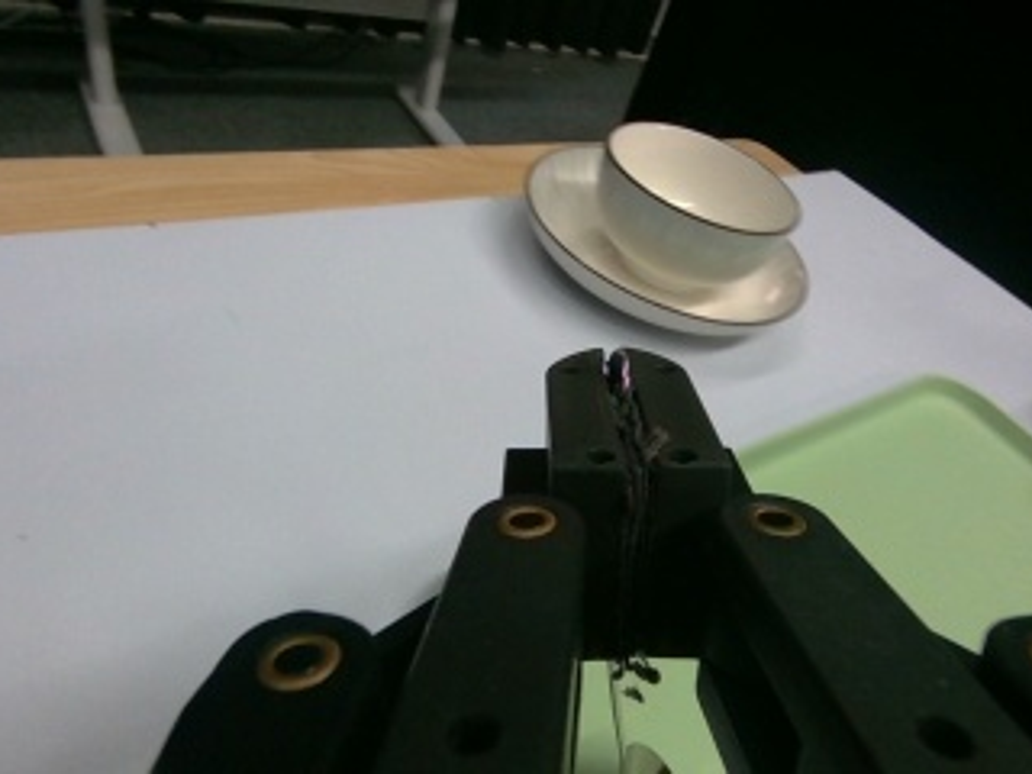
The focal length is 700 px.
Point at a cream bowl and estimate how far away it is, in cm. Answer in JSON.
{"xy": [688, 249], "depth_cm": 36.3}
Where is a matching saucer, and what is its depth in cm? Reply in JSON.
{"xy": [685, 314], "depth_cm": 35.9}
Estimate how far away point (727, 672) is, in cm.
7.7
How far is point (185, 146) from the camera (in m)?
1.519
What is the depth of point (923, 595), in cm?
30.9
